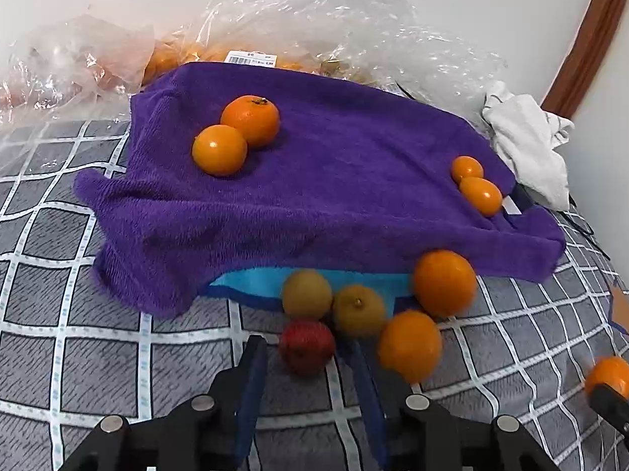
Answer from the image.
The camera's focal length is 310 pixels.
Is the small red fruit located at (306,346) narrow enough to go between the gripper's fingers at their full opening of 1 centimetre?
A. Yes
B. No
B
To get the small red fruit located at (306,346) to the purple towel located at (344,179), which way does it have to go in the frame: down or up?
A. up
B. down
A
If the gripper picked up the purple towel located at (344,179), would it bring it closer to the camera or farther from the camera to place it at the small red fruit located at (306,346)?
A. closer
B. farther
A
